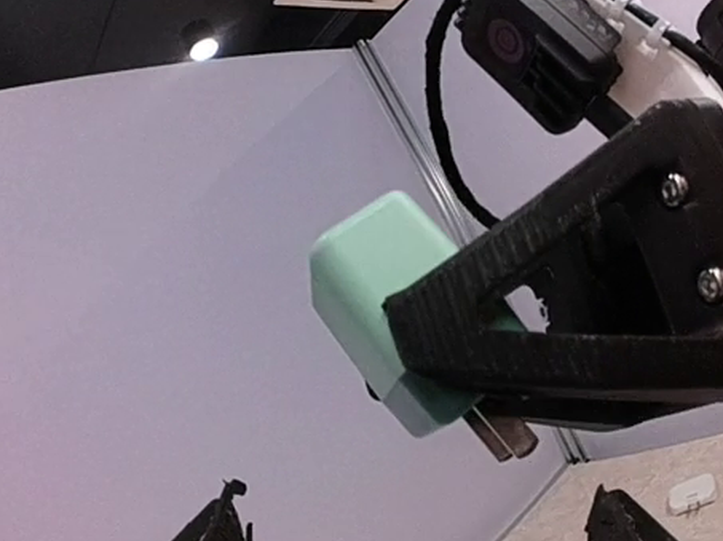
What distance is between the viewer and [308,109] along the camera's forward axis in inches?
38.59

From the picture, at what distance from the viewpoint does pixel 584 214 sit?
0.10 m

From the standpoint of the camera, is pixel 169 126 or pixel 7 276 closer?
pixel 7 276

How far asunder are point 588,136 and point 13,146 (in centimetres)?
85.7

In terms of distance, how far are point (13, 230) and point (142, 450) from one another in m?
0.32

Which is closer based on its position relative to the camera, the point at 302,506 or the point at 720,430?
the point at 302,506

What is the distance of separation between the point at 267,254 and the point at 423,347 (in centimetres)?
74.2

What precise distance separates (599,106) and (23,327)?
2.173 feet

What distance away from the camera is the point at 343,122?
1017 mm

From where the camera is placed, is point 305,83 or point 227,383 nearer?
point 227,383

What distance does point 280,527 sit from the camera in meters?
0.68

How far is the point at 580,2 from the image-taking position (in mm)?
146

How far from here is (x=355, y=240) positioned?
0.379 feet

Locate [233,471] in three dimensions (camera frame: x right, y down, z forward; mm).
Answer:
(-165, 256, 680)

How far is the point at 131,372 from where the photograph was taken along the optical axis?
25.83 inches

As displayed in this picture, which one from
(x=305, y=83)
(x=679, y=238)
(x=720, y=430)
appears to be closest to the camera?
(x=679, y=238)

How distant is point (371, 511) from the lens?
0.76 m

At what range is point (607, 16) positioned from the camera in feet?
0.47

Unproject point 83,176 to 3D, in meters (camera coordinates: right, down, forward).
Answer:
(-0.382, -0.124, 0.703)

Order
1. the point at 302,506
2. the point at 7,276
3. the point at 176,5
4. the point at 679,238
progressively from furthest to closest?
the point at 176,5
the point at 302,506
the point at 7,276
the point at 679,238

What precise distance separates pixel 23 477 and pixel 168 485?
178 mm

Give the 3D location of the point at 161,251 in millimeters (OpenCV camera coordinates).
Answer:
(-271, -24, 736)

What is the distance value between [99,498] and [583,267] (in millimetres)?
636
